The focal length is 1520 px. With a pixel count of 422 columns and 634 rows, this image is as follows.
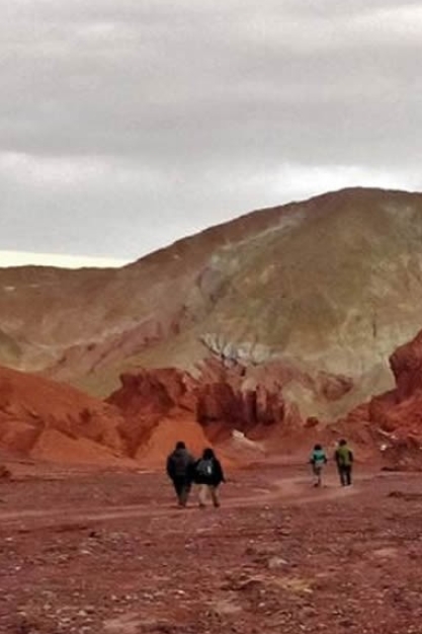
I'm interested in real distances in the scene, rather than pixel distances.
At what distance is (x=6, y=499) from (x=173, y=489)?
18.7ft

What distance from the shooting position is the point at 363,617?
14.3 m

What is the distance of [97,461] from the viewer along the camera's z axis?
57.3 m

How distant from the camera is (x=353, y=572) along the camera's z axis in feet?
57.3

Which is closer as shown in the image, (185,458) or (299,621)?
(299,621)

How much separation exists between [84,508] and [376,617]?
16554mm

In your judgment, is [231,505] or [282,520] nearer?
[282,520]

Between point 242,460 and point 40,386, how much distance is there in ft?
32.1

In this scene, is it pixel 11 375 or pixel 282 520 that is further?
pixel 11 375

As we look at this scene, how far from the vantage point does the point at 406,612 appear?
14.6 metres

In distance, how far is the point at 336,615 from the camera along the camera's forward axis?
47.5 ft

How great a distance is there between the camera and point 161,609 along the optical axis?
14.8m

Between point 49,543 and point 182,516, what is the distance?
5902 millimetres

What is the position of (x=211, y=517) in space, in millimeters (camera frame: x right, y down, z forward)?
(0, 3476, 26388)

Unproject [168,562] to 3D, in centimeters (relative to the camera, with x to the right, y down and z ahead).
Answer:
(-52, 300, 1855)

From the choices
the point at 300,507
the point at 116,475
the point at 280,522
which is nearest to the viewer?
the point at 280,522

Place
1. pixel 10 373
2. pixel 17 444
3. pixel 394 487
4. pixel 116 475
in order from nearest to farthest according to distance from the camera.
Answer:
1. pixel 394 487
2. pixel 116 475
3. pixel 17 444
4. pixel 10 373

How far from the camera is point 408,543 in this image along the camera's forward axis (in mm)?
20832

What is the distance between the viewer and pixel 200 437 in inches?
2631

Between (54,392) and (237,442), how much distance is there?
9.88 m

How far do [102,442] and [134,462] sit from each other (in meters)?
6.06

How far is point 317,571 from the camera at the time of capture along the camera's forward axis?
17427 mm

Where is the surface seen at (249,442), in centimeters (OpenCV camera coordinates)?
(190, 616, 7486)
